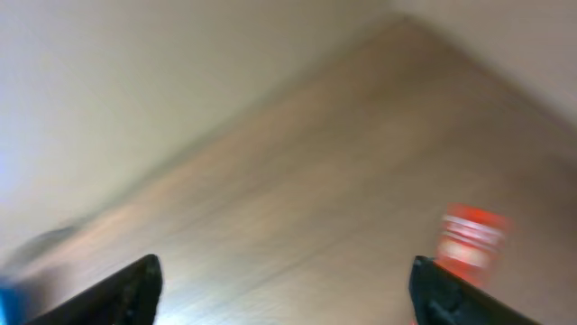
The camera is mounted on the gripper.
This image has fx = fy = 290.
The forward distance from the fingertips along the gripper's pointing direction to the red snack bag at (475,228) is 16.7 cm.
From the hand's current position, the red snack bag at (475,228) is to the right.
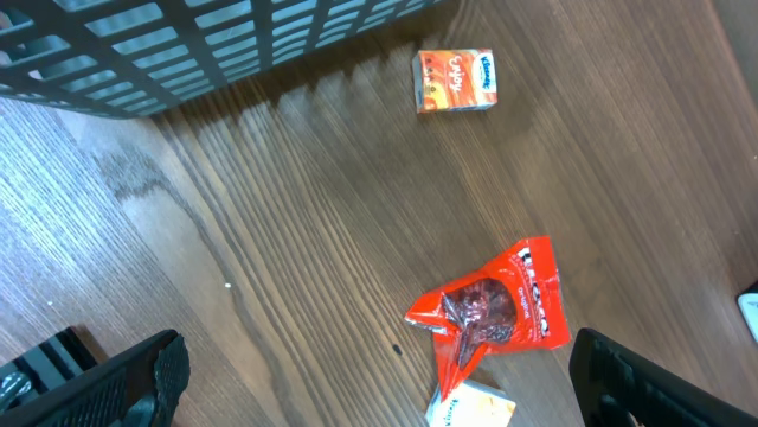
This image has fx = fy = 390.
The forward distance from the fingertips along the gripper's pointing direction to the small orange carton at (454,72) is 30.0 cm.
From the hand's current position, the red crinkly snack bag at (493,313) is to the right.
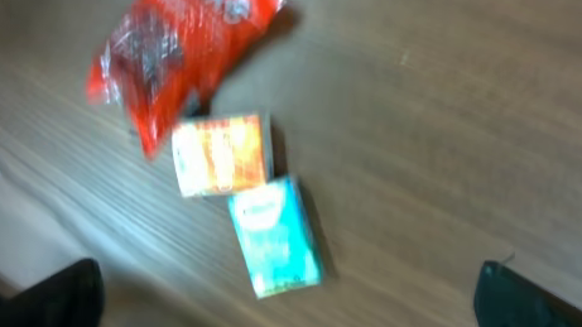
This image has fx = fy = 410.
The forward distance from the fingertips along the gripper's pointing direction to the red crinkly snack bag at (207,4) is 24.1 cm.
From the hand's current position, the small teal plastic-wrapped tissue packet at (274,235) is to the left.
